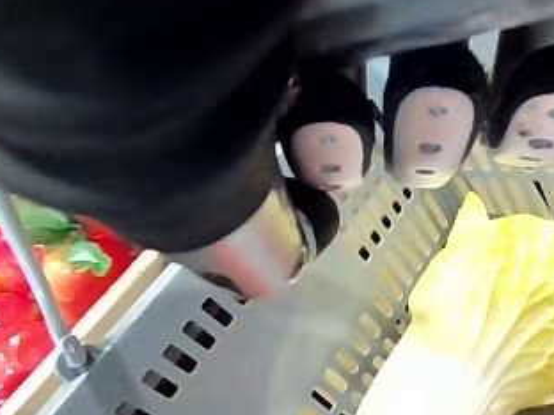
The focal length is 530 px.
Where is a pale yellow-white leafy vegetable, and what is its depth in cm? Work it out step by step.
Pixel: (508, 336)
Edge pixels: (409, 327), (553, 403)
Size in pixels = sqrt((553 - 409)^2 + (403 - 327)^2) = 163 px
True size ≈ 8.2 cm
Distance = focal length * true size / size in pixels = 530 * 8.2 / 163 = 26.7 cm
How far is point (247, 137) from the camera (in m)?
0.072
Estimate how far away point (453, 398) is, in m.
0.249
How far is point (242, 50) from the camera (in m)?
0.063
